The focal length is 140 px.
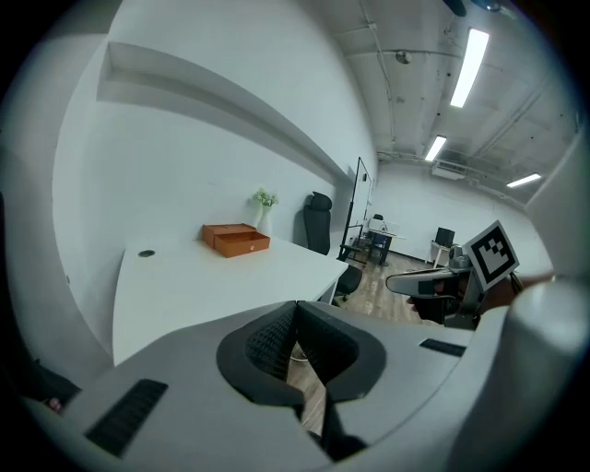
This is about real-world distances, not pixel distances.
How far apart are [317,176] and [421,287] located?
5.097 ft

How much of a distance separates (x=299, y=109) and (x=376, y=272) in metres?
3.451

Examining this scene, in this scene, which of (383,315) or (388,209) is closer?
(383,315)

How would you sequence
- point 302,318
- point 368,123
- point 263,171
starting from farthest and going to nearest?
point 368,123
point 263,171
point 302,318

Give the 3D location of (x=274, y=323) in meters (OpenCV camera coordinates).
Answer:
(-0.014, 0.055, 0.079)

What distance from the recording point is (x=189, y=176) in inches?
21.17

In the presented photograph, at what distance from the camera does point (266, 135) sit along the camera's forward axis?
811 millimetres

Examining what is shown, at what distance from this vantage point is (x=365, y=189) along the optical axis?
97.76 inches

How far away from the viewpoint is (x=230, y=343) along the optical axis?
5.2 cm

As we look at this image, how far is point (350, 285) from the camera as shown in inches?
47.38

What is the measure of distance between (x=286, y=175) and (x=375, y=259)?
4.037 metres

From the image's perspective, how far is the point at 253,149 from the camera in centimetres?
77.6

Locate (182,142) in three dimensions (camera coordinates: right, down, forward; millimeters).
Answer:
(-515, -428, 458)

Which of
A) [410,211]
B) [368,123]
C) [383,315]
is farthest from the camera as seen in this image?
[410,211]

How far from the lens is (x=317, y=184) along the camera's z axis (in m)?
1.548

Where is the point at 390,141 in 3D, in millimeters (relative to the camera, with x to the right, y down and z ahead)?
(2979, -3005, 3404)

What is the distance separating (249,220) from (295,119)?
753mm

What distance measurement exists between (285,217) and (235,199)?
1.720 feet

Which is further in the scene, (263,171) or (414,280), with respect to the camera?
(263,171)

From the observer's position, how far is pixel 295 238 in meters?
1.472

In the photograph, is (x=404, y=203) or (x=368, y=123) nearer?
(x=368, y=123)

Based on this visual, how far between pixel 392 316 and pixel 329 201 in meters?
1.872

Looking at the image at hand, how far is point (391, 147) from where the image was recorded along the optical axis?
3.786 m
